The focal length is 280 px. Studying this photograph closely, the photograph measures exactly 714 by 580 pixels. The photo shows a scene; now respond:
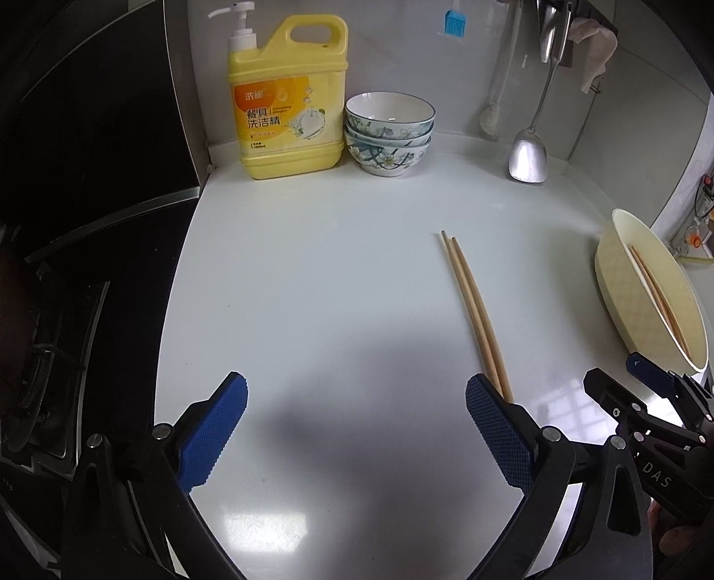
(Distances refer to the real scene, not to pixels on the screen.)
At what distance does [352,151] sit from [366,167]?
30 millimetres

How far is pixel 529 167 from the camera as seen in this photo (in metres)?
0.364

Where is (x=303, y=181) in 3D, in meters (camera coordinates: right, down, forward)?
(-0.071, -0.153, 0.334)

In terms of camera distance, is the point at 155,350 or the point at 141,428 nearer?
the point at 141,428

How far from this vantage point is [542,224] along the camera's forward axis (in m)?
0.331

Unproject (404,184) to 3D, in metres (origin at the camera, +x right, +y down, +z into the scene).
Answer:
(0.065, -0.153, 0.344)

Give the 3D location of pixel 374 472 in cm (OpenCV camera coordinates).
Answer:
(1.2, 11.7, 15.7)

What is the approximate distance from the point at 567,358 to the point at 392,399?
187 millimetres

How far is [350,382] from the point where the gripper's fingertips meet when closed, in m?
0.069

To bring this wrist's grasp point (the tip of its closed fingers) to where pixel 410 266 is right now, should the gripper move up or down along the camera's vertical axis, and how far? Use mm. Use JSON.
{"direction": "up", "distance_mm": 65}

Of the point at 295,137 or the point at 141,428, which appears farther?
the point at 295,137

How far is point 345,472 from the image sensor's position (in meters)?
0.156

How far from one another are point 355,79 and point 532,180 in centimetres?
34.5

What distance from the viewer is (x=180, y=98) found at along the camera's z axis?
0.212m

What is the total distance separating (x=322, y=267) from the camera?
25.3 cm

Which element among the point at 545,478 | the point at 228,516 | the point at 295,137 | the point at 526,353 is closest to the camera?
the point at 545,478

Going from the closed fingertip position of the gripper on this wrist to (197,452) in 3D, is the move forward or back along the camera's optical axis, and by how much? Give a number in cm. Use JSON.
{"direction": "back", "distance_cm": 6.7}

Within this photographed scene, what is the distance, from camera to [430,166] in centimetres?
38.4

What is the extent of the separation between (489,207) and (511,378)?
243mm

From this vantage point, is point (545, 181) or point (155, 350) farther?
point (545, 181)

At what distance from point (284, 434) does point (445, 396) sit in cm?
12.1

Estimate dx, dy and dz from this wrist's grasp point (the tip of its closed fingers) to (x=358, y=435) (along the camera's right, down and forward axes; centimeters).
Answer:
(0.1, 6.0, 4.1)

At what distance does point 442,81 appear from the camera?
0.314 meters

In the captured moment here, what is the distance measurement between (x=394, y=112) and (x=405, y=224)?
0.591 ft

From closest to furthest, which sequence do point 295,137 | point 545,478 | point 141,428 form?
point 545,478 → point 141,428 → point 295,137

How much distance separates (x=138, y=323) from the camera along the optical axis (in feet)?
0.671

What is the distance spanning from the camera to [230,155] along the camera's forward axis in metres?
0.350
